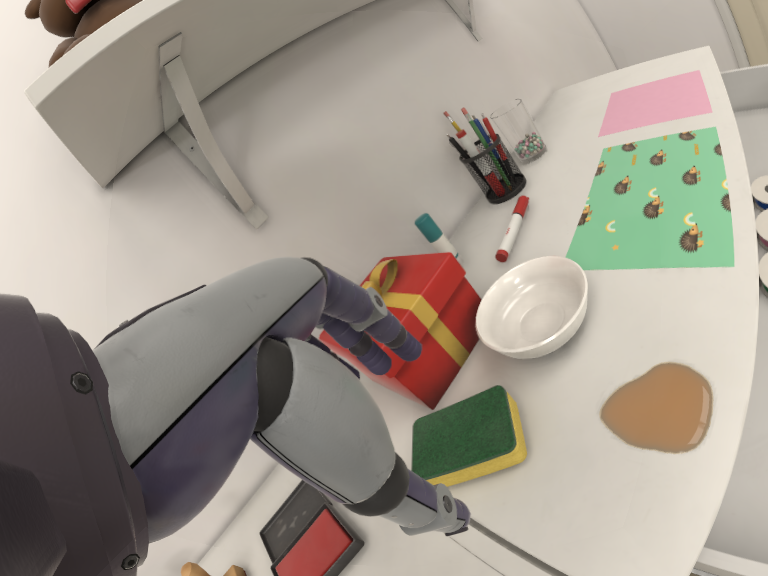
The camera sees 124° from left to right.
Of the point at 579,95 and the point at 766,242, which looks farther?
the point at 579,95

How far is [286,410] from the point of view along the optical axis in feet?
0.248

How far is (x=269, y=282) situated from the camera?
0.098 meters

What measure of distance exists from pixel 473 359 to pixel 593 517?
0.216 metres

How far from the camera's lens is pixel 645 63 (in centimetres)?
56.8

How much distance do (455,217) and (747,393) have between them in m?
0.535

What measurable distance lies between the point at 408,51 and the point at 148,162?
49.1cm

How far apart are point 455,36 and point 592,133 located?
0.362m

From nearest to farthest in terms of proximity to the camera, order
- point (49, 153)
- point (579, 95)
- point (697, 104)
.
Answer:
point (49, 153)
point (697, 104)
point (579, 95)

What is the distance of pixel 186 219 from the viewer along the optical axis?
394mm

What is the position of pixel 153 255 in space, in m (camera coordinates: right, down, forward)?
(-0.286, -0.040, 0.374)

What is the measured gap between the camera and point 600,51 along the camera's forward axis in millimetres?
1081

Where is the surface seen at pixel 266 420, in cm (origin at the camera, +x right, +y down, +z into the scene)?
(-2.8, 3.1, 7.6)

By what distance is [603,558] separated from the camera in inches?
5.80

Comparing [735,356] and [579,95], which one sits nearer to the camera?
[735,356]

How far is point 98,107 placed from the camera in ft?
0.643

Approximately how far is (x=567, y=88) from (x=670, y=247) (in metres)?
0.749

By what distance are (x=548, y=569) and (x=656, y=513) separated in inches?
3.63

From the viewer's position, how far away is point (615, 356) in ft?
0.822

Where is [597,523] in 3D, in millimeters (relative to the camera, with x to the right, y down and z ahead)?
(142, 157, 169)

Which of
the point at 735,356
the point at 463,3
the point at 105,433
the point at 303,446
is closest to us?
the point at 105,433

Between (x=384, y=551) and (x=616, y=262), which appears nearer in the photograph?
(x=384, y=551)

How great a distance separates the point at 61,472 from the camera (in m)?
0.027
